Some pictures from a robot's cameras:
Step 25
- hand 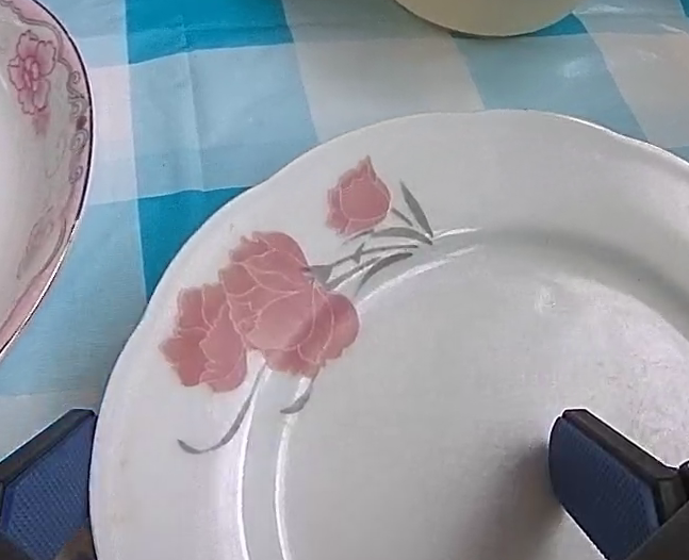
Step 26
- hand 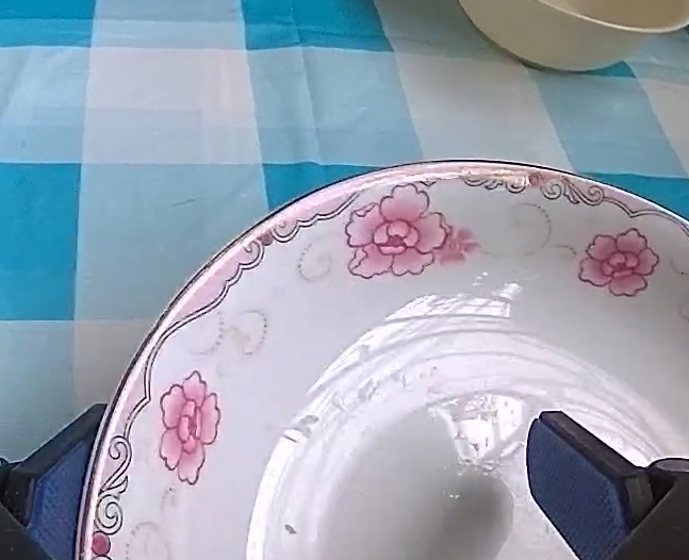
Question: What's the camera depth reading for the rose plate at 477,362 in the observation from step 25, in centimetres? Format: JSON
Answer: {"value_cm": 16.0}

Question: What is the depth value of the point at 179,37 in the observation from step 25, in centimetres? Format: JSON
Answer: {"value_cm": 25.1}

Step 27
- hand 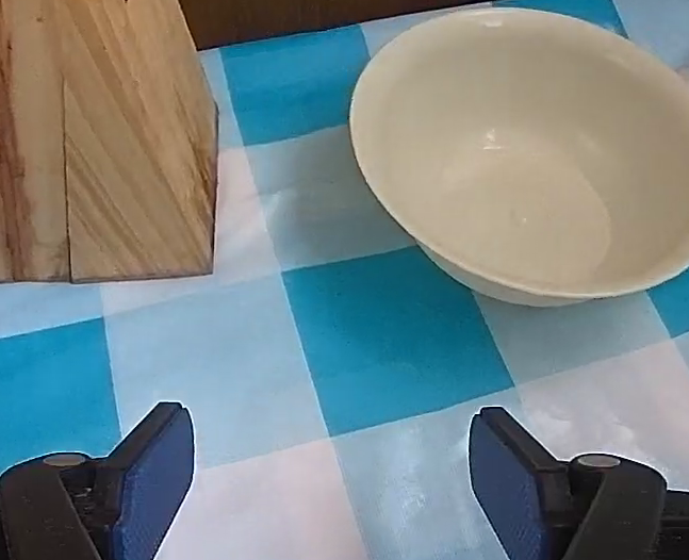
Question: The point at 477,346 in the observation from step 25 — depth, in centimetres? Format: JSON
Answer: {"value_cm": 16.2}

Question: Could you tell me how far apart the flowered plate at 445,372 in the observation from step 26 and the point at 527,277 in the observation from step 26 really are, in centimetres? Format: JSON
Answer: {"value_cm": 3.0}

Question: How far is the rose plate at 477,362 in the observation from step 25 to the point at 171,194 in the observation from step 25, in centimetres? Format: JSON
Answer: {"value_cm": 10.3}

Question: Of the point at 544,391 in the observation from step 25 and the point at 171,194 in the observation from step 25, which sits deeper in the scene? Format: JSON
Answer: {"value": "point at 171,194 in the observation from step 25"}

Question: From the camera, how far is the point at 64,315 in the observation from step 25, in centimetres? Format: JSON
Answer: {"value_cm": 19.3}

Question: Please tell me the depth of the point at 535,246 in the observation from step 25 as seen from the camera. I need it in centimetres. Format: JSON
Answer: {"value_cm": 17.1}

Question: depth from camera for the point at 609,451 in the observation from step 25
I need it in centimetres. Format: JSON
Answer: {"value_cm": 12.5}

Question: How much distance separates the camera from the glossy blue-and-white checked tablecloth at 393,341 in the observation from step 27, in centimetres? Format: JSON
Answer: {"value_cm": 23.2}

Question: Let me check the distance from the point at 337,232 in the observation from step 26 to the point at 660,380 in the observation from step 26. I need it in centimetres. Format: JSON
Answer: {"value_cm": 8.8}

